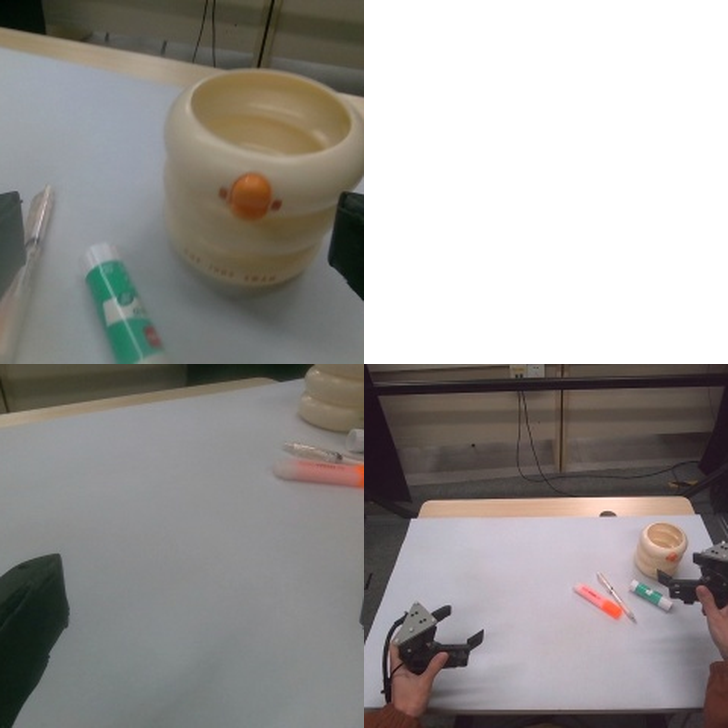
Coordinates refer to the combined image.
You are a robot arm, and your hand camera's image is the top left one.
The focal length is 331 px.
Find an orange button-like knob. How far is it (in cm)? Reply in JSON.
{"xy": [251, 196], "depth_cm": 13.9}
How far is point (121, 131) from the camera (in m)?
0.316
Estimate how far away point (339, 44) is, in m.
1.226
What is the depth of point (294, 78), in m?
0.190
